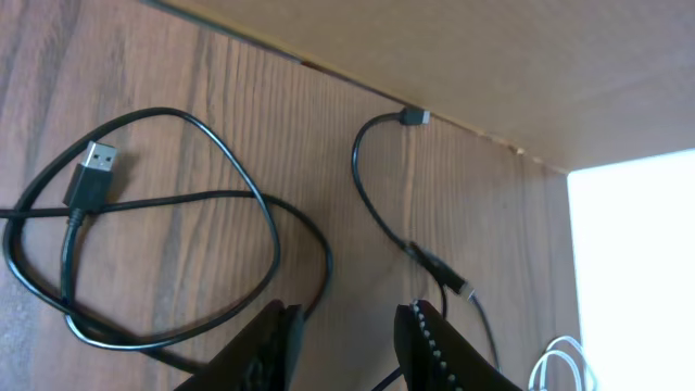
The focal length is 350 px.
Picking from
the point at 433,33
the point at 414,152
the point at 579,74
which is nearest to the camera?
the point at 433,33

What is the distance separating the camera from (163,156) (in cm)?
21.4

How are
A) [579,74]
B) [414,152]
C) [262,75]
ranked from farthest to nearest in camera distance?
[414,152]
[579,74]
[262,75]

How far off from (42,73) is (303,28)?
0.152 metres

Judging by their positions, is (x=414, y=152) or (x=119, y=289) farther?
(x=414, y=152)

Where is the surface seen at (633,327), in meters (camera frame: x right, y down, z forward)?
(0.367, 0.170, 0.451)

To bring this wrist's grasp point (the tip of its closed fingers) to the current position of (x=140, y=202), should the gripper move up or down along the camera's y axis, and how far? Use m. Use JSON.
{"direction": "up", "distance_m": 0.030}

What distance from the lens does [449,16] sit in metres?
0.223

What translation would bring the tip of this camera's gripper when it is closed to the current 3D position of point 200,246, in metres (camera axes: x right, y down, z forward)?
(-0.092, -0.003, 0.123)

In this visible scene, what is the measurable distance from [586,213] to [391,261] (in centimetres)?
38.1

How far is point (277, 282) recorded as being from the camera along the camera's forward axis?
24.5cm

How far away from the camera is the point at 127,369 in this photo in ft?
0.615

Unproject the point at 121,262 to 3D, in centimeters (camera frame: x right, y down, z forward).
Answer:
(-12.6, 3.6, 19.3)

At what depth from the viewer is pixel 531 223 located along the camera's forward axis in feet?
1.533

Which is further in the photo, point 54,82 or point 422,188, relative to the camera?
point 422,188

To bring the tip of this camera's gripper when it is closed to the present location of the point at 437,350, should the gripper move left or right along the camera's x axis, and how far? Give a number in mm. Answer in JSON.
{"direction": "right", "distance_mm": 18}

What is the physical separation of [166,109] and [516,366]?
1.419ft

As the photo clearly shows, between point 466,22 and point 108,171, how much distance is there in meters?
0.228

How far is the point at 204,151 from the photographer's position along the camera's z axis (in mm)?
229

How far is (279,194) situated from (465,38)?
171mm

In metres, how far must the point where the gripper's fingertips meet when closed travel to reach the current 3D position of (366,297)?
0.199

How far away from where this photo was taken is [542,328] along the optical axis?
445 mm

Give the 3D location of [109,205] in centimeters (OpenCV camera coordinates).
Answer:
(-13.3, 0.5, 19.3)

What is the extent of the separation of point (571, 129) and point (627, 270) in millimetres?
231

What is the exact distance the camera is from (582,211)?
52.6 cm

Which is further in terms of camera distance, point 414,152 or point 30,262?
point 414,152

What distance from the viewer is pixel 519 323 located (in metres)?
0.416
